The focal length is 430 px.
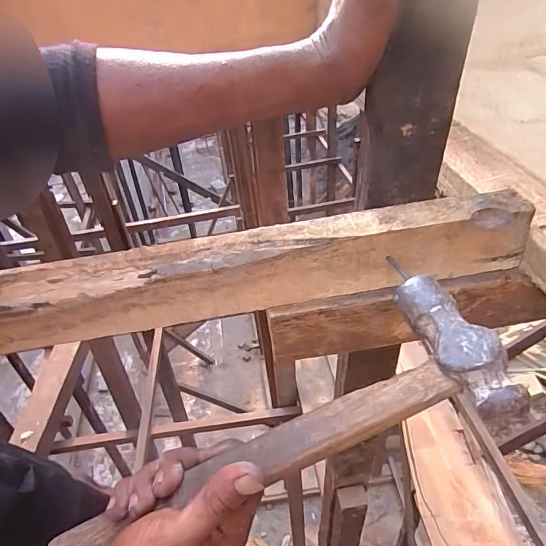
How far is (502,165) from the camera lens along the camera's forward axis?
0.45 meters

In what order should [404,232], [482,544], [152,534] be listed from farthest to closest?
[482,544], [404,232], [152,534]

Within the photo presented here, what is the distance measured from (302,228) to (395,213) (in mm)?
77

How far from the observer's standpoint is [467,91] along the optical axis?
1.667 ft

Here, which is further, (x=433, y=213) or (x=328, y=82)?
(x=433, y=213)

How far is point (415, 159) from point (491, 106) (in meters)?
0.20

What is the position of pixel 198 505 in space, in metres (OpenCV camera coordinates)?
(-0.042, 0.132, 0.236)

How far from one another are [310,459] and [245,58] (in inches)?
10.48

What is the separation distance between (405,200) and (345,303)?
99 millimetres

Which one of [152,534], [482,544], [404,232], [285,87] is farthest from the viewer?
[482,544]

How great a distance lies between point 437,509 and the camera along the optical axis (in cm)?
121.2

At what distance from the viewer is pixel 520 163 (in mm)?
439

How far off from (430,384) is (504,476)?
135.4cm

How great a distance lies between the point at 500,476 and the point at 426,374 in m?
1.35

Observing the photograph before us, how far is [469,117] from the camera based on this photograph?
20.25 inches

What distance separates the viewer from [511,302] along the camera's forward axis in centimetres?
38.4

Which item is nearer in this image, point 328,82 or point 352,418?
point 352,418

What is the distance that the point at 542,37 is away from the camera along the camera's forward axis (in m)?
0.39

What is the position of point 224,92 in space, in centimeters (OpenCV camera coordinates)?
(-3.4, -12.4, 30.5)

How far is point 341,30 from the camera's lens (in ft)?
0.93

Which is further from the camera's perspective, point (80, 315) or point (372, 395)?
point (80, 315)

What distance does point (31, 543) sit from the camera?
55.0 cm

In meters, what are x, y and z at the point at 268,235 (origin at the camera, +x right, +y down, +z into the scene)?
(-0.004, -0.029, 0.348)
